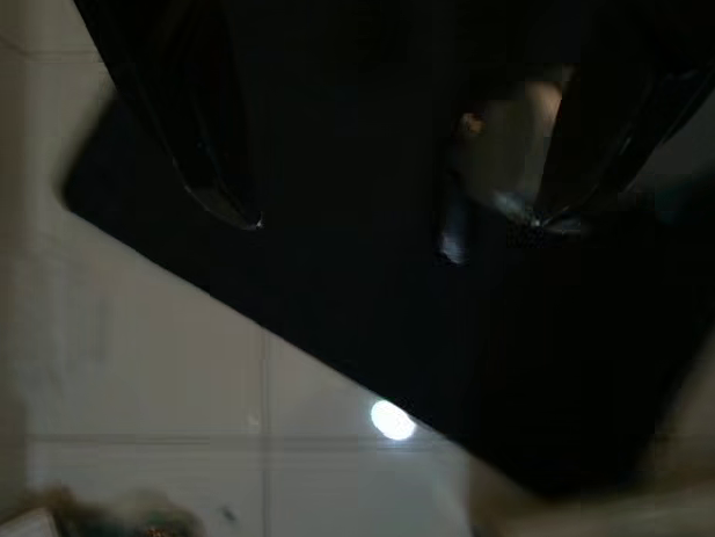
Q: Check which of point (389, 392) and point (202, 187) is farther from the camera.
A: point (389, 392)
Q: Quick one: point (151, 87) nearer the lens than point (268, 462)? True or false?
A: true
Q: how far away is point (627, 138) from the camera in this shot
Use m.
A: ~0.080 m
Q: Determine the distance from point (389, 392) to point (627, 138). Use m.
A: ~0.605 m
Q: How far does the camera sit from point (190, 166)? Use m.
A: ~0.080 m
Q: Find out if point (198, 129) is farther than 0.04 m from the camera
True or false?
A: true
